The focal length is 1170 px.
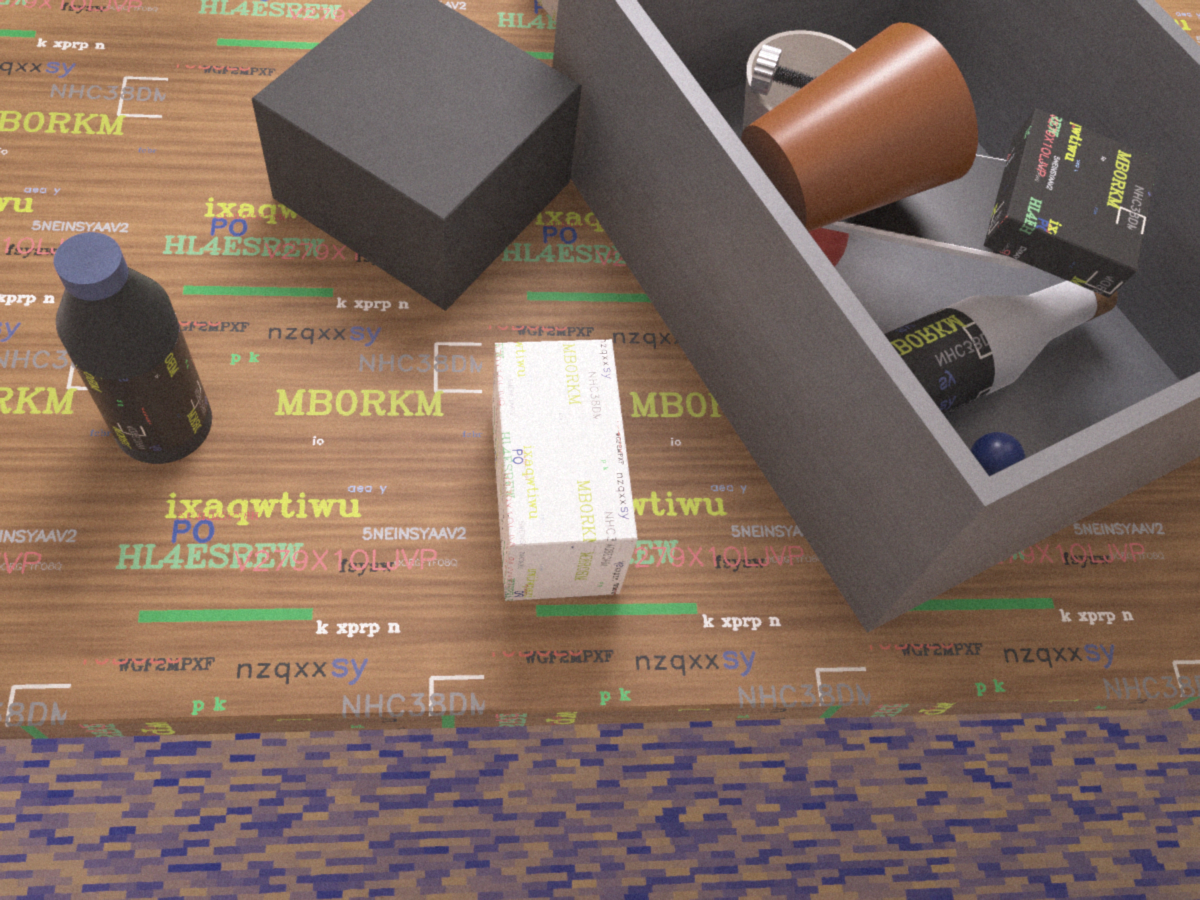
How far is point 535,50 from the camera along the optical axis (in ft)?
2.79

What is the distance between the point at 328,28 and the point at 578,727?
0.93 meters

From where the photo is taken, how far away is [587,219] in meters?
0.78

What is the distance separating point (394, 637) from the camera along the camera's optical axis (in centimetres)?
63.4

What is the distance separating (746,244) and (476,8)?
372 mm

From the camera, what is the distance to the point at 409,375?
712 mm

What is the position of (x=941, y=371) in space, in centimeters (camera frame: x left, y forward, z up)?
(-20.0, 68.2, 4.6)

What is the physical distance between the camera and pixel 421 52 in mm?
714

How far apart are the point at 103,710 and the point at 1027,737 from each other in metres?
1.26

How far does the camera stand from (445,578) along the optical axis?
65.3 centimetres

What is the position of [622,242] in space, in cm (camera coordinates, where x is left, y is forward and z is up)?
(-1.5, 76.0, 13.5)

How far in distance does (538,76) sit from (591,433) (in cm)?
24.4

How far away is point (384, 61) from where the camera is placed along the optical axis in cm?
70.8

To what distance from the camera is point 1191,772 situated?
1534mm

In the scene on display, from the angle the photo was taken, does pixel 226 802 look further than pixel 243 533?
Yes

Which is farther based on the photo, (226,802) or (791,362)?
(226,802)

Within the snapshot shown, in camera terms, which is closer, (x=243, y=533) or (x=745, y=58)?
(x=243, y=533)
